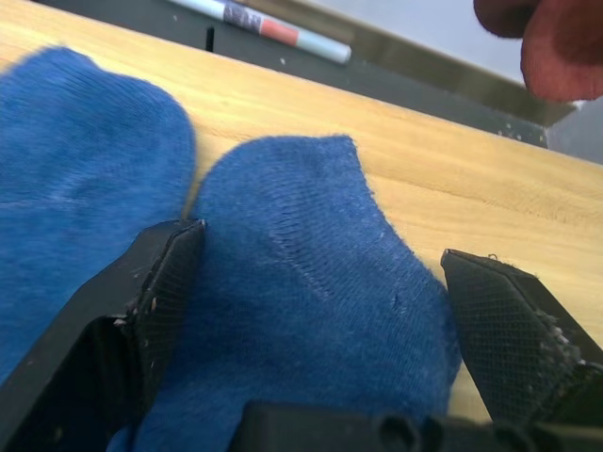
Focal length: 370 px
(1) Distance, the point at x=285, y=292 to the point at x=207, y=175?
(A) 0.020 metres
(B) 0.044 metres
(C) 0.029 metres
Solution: (B)
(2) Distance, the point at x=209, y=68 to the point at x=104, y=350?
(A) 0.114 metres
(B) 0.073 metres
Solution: (A)
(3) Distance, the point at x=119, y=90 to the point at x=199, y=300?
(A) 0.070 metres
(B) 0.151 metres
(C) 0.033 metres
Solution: (A)
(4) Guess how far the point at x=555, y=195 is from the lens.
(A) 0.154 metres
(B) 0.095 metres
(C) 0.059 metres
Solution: (A)
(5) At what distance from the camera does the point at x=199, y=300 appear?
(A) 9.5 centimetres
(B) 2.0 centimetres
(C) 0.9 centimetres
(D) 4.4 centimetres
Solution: (A)
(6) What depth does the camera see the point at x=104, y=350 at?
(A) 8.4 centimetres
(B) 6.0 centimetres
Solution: (B)
